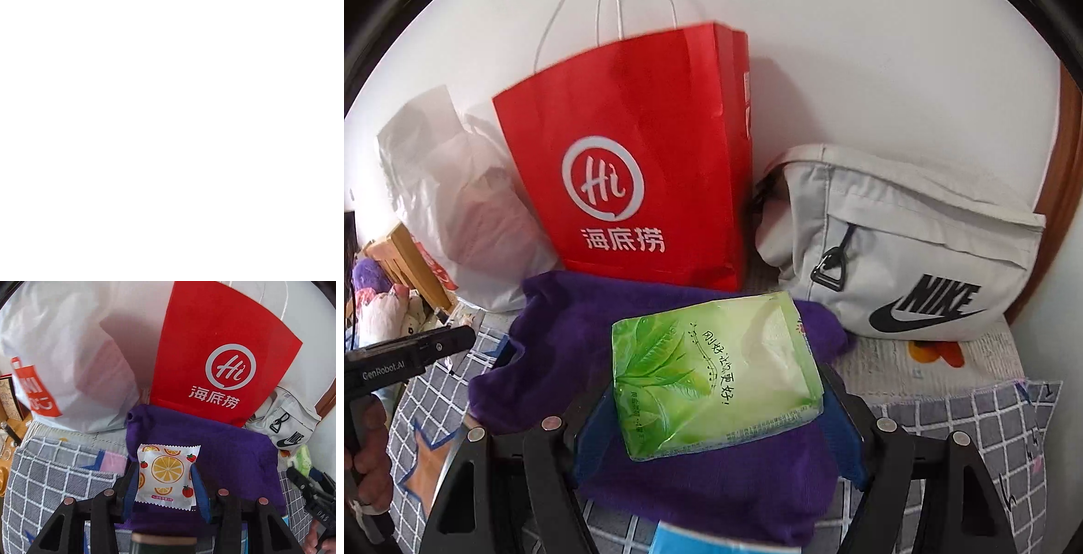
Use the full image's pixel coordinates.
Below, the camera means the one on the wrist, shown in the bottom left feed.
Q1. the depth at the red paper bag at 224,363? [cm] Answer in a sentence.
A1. The camera is 18.7 centimetres from the red paper bag at 224,363.

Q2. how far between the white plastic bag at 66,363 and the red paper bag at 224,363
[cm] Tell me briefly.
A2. Estimated: 20.2 centimetres.

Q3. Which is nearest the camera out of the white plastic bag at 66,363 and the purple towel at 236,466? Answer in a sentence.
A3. That's the white plastic bag.

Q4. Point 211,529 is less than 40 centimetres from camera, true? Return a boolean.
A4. True

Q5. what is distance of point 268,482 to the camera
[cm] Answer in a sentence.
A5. I'd say 24.1 centimetres.

